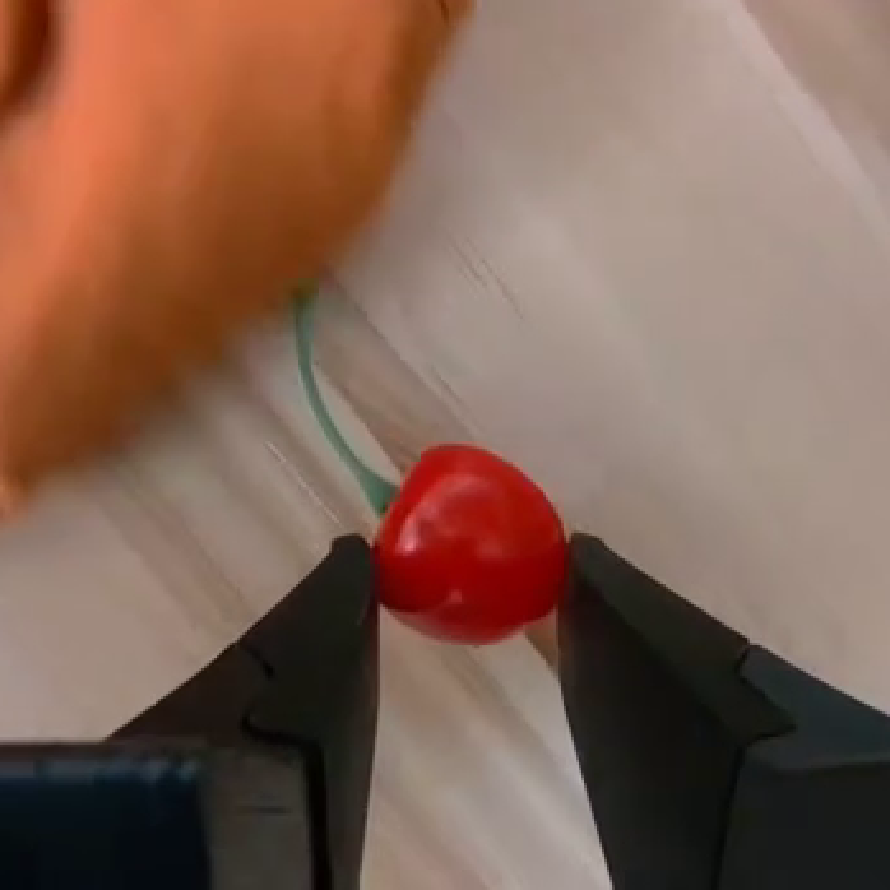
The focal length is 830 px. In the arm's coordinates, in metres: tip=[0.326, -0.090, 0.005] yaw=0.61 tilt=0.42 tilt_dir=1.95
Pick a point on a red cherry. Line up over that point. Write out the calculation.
Red cherry: pixel (473, 544)
Spot straight below the gripper: (482, 582)
Error right in the image ~ -0.004 m
Error up in the image ~ 0.006 m
Image right, in the arm's axes = (cos(yaw), sin(yaw)) = (cos(0.61), sin(0.61)) = (0.820, 0.573)
Image up, in the arm's axes = (-sin(yaw), cos(yaw)) = (-0.573, 0.820)
Move = error right * image right + error up * image up = -0.004 * (0.820, 0.573) + 0.006 * (-0.573, 0.820) = (-0.007, 0.003) m
New position = tip + move = (0.326, -0.090) + (-0.007, 0.003) = (0.319, -0.087) m
Distance to move = sqrt((-0.007)**2 + 0.003**2) = 0.008 m
Lined up already (within 0.02 m)? 0.008 < 0.02, so yes
